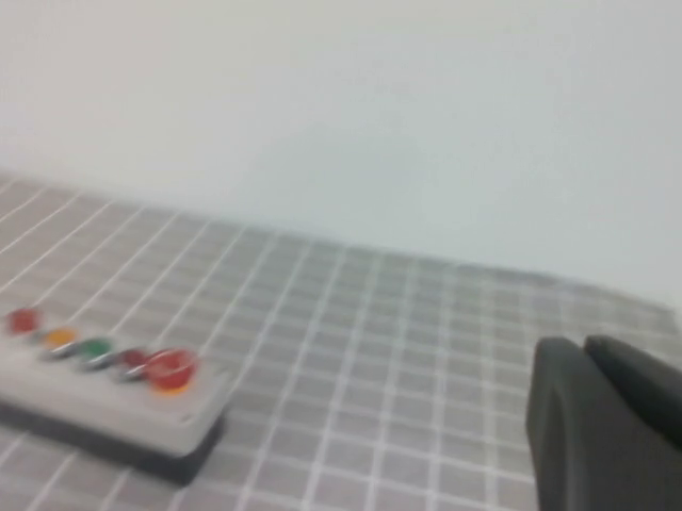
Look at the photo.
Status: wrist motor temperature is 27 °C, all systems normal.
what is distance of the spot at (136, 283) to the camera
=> 70 cm.
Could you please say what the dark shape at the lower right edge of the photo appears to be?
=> It appears to be part of the gripper that the camera is mounted on.
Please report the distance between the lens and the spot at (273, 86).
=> 74 cm.
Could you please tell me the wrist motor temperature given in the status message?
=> The wrist motor temperature is given as 27 °C.
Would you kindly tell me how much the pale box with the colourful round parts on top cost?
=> I'm sorry, but the photo can't show how much that box cost.
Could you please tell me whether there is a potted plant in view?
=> No, there is no potted plant in view.
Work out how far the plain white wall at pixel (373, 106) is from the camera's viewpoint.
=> 72 cm.
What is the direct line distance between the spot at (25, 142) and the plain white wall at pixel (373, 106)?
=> 48 cm.
